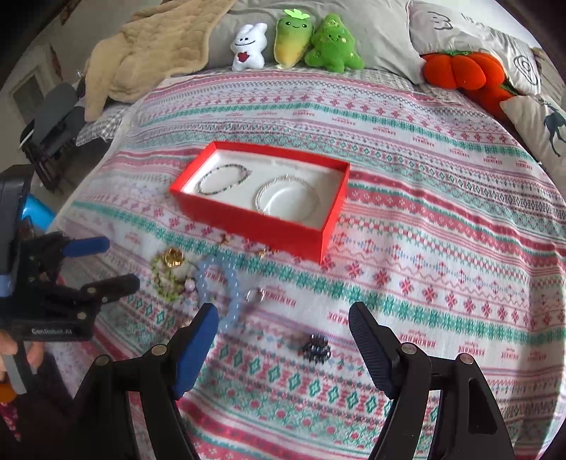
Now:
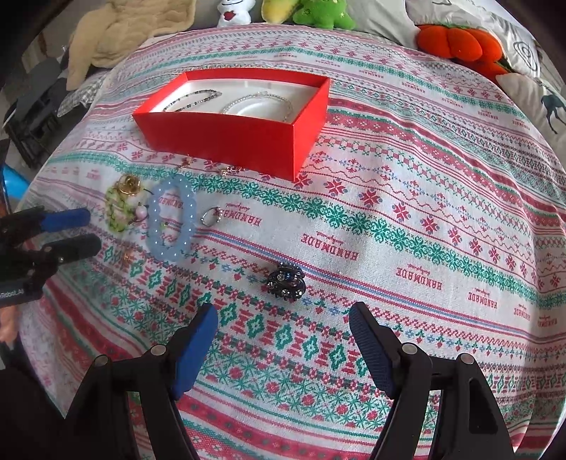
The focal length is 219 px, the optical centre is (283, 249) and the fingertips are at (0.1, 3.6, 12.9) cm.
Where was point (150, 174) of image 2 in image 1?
[192, 247]
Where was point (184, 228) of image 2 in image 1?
[232, 304]
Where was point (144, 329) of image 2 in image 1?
[203, 383]
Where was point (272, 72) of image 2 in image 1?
[298, 154]
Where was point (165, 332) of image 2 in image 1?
[224, 387]
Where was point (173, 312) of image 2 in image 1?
[229, 371]
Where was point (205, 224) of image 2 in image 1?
[248, 300]
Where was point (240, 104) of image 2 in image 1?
[270, 189]
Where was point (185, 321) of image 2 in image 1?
[239, 378]
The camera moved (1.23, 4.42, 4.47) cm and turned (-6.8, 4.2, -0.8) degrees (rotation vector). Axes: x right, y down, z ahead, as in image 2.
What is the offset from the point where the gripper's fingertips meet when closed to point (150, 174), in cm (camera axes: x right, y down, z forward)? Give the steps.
Same point in image 1: (192, 247)
Lens distortion: too large to triangulate
Depth ≈ 18.2 cm
Right of the camera ≈ -13.4 cm
Down from the camera ≈ -7.5 cm
From the fingertips = (right, down, depth) − fingertips = (-13.4, -7.5, 18.2) − (0.1, 3.6, 12.9) = (-13.5, -11.1, 5.3) cm
Between the fingers? no
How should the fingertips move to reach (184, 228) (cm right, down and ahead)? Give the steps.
Same point in image 1: (232, 304)
Lens distortion: too large to triangulate
Depth ≈ 15.8 cm
Right of the camera ≈ -7.7 cm
Down from the camera ≈ -1.6 cm
From the fingertips = (right, down, depth) − fingertips = (-7.7, -1.6, 15.8) − (0.1, 3.6, 12.9) = (-7.8, -5.2, 2.9) cm
Between the fingers? no
